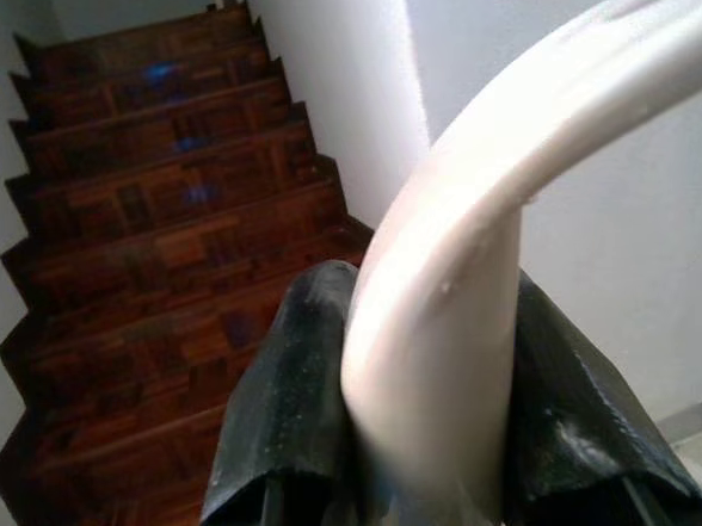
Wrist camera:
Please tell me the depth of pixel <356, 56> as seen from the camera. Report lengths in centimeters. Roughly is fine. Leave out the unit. 92
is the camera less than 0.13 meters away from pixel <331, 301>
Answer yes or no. yes
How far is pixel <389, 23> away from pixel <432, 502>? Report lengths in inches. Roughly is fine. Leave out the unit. 31
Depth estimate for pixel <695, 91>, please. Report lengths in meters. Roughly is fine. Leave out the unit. 0.07
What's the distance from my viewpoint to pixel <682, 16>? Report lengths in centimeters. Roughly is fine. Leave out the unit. 7
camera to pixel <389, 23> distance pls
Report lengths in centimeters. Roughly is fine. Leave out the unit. 75
